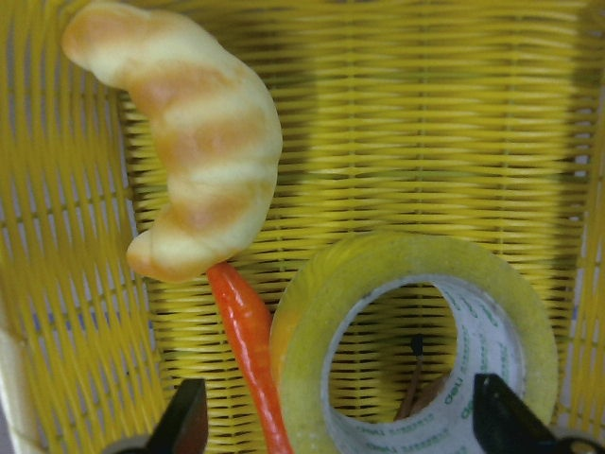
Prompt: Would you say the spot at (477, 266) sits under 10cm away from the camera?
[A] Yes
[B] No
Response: B

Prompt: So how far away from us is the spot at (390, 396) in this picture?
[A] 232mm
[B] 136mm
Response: A

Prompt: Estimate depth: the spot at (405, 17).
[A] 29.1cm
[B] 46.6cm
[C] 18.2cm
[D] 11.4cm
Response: C

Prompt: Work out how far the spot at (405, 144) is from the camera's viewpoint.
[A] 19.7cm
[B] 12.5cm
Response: A

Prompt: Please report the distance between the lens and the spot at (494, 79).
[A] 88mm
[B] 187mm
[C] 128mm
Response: B

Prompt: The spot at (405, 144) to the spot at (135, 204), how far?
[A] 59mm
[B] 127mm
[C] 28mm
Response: B

